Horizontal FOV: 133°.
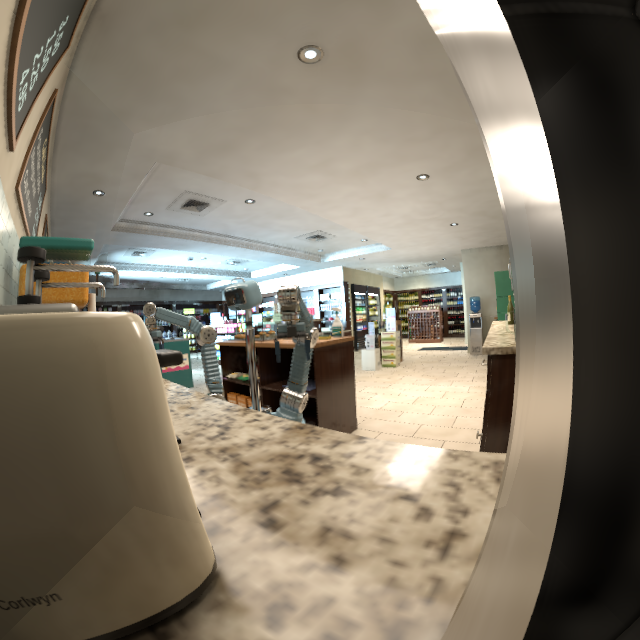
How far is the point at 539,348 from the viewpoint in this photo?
0.025m

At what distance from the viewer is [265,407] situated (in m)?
1.521

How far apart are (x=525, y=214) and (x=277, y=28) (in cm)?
171.2

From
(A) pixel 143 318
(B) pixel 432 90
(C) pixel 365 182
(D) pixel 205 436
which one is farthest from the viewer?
(A) pixel 143 318

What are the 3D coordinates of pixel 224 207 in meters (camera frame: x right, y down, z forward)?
(-1.377, -1.622, 3.577)

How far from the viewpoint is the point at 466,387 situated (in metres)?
3.379

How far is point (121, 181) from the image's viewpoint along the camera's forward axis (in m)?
2.028

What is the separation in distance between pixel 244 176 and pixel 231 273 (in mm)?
6229

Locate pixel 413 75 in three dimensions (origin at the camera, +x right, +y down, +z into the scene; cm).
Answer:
(59.5, -155.5, 118.6)

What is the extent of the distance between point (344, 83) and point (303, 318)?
5.112 ft

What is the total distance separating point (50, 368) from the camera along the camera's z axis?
2.80 inches

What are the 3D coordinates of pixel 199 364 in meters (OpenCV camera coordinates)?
(-3.357, 1.240, 7.097)

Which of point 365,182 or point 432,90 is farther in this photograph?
point 365,182

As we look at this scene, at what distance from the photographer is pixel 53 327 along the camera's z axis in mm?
76

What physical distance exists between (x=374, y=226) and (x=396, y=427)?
332.0 cm

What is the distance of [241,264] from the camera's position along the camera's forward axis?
7.572m

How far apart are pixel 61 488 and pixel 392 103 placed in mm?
2255

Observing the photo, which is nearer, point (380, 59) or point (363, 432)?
point (380, 59)

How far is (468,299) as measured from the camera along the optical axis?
19.943ft

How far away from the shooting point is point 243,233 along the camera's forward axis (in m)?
4.862

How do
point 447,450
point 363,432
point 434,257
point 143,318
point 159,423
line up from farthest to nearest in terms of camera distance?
point 143,318, point 434,257, point 363,432, point 447,450, point 159,423

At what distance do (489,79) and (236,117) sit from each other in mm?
2223

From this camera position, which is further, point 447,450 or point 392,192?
point 392,192
